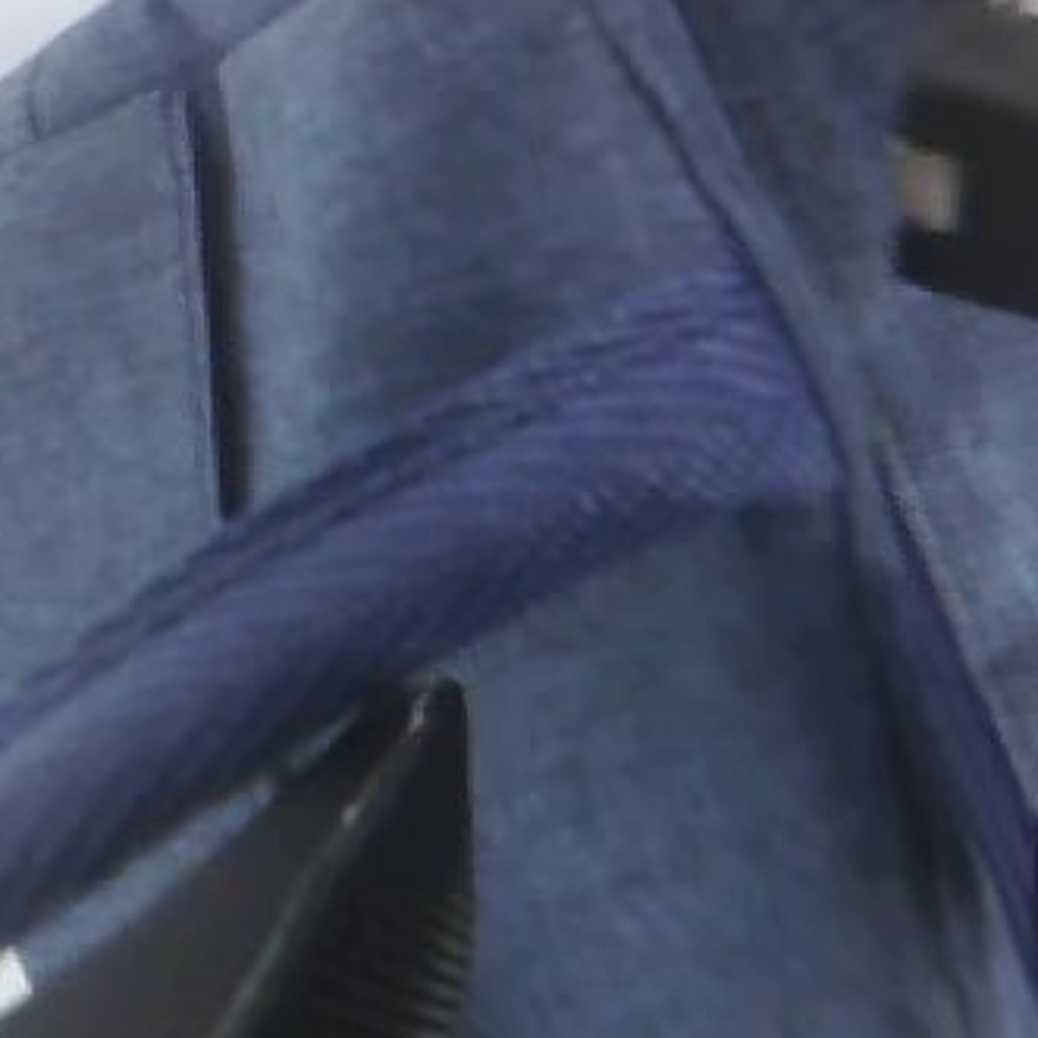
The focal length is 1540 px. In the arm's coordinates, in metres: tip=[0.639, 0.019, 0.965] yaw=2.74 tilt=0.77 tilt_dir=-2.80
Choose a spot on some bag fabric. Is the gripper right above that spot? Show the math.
Bag fabric: pixel (672, 635)
Going straight down, the gripper lands at: (708, 786)
Gap right in the image: about -0.003 m
Gap up in the image: about 0.012 m
Image right, in the arm's axes = (cos(yaw), sin(yaw)) = (cos(2.74), sin(2.74)) = (-0.920, 0.391)
Image up, in the arm's axes = (-sin(yaw), cos(yaw)) = (-0.391, -0.920)
Move = gap right * image right + gap up * image up = -0.003 * (-0.920, 0.391) + 0.012 * (-0.391, -0.920) = (-0.002, -0.012) m
Target = tip + move = (0.639, 0.019) + (-0.002, -0.012) = (0.637, 0.007) m
Length of the move = sqrt((-0.002)^2 + (-0.012)^2) = 0.012 m
Lined up (within 0.02 m)? 0.012 < 0.02, so yes
